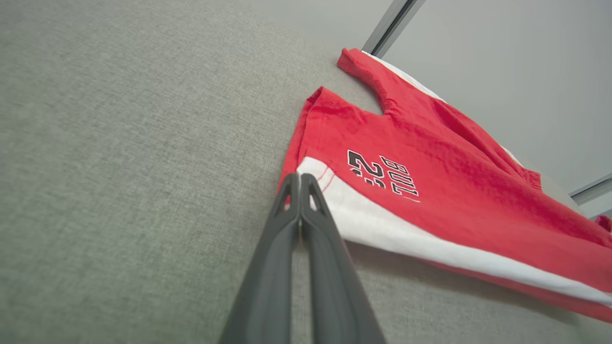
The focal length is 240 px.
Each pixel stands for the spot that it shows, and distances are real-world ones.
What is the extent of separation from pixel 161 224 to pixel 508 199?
30.1 cm

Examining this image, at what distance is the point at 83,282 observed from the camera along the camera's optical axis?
3.38 inches

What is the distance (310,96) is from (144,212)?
0.155m

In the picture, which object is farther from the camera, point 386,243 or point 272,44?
point 272,44

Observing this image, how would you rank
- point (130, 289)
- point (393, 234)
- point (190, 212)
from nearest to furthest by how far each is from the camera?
1. point (130, 289)
2. point (190, 212)
3. point (393, 234)

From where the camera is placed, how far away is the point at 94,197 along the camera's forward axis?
0.338ft

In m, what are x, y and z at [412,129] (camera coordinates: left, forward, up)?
(-0.111, 0.243, 0.037)

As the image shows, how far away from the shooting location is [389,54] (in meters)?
0.674

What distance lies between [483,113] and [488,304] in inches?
30.14

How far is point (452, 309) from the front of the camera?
15.7cm

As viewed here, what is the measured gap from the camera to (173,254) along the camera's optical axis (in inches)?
4.08

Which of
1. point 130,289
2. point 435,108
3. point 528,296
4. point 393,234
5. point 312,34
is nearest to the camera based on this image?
point 130,289

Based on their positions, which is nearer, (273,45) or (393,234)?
(393,234)

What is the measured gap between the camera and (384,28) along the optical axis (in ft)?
2.043

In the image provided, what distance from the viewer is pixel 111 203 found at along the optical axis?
105 millimetres

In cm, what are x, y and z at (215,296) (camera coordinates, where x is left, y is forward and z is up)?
(3.9, 10.1, -5.8)

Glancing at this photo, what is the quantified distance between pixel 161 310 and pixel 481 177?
278 mm

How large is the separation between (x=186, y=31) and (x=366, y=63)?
20.2 cm

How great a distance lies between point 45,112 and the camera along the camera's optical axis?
0.113m

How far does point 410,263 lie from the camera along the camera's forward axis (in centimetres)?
16.3

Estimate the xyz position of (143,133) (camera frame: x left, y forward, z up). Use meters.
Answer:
(0.090, 0.129, 0.017)

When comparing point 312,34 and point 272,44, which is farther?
point 312,34

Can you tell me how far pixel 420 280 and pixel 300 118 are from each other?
0.483 feet
